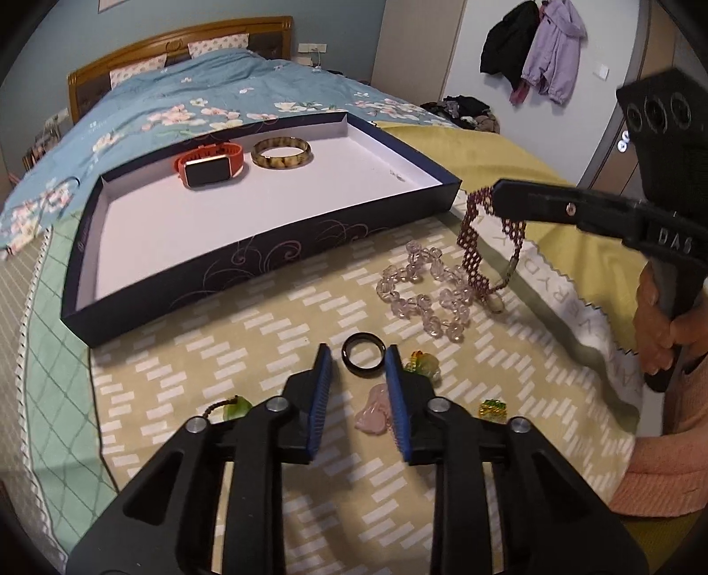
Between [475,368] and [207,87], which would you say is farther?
[207,87]

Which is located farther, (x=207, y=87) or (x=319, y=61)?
(x=319, y=61)

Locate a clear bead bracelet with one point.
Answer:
(425, 287)

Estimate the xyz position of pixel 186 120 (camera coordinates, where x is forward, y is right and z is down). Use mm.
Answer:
(441, -385, -371)

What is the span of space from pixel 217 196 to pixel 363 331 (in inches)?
6.44

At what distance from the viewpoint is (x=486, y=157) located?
34.7 centimetres

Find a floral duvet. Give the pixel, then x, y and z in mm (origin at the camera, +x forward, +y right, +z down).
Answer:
(176, 102), at (560, -561, -567)

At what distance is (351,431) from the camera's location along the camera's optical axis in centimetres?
10.8

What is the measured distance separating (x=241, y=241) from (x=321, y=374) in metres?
0.076

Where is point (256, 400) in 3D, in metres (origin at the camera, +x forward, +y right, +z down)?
(0.110, -0.046, 0.053)

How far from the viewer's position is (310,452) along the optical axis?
0.066 m

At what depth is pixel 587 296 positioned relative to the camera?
0.186m

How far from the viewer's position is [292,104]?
0.712 m

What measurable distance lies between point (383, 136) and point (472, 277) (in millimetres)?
191

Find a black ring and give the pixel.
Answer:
(363, 353)

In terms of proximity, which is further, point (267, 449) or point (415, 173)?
point (415, 173)

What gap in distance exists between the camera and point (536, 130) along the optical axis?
1.164 meters

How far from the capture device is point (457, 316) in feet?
0.516

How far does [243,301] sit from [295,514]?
112 millimetres

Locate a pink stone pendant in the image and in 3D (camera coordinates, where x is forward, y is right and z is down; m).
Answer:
(375, 410), at (0.116, 0.009, 0.058)

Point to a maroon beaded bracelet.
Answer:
[474,247]

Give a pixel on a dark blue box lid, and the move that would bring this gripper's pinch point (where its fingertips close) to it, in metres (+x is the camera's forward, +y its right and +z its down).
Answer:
[266,261], offset (0.018, -0.051, -0.048)

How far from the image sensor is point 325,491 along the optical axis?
0.089 meters
